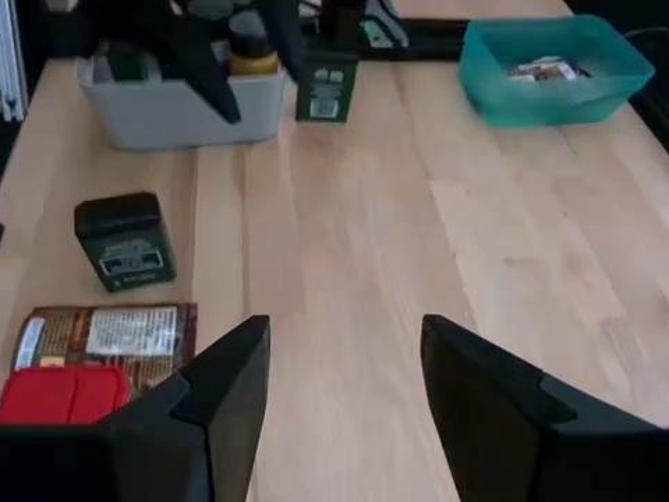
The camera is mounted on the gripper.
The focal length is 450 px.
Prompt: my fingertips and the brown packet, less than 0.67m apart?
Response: yes

